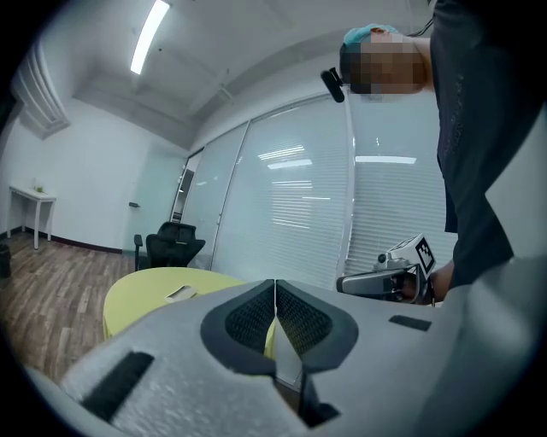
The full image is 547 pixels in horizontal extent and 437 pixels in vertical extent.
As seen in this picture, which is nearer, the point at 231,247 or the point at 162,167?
the point at 231,247

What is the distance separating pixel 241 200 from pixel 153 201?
88.83 inches

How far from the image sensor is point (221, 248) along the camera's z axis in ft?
3.706

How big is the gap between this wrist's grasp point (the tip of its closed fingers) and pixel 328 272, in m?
0.644

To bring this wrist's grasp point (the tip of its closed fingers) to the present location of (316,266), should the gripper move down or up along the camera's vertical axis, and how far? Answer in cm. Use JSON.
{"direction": "down", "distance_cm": 22.0}

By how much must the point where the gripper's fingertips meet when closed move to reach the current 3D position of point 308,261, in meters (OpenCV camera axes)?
(0.199, 0.200, 0.592)

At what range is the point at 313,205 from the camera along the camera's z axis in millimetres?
759

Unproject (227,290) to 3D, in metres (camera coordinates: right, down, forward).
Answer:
(-0.032, 0.053, 0.084)

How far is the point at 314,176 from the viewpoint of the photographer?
793mm

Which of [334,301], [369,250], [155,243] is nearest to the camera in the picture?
[334,301]

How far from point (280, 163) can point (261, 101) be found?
1.351m

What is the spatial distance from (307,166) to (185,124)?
3.432 meters

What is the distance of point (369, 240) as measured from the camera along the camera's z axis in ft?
1.797

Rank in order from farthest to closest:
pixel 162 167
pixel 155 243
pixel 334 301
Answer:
pixel 162 167
pixel 155 243
pixel 334 301

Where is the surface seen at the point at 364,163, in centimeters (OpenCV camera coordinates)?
(53.6, -31.4, 62.1)

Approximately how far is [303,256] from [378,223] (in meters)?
0.439

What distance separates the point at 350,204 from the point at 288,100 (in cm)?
137.9

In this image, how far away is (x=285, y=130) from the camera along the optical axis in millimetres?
1027

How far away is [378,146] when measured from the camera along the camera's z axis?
1.915 ft

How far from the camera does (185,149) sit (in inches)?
98.50

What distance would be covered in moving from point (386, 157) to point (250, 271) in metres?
1.153

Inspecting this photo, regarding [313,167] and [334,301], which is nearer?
[334,301]

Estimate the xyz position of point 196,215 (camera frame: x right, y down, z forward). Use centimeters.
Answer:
(-99.5, -2.7, 155.7)

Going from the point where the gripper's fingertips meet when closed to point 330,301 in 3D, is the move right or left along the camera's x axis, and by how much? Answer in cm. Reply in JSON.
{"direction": "right", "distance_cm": 2.8}

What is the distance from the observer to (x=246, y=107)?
1.626m

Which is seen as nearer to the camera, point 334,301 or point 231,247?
point 334,301

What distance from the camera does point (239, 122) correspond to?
1524 millimetres
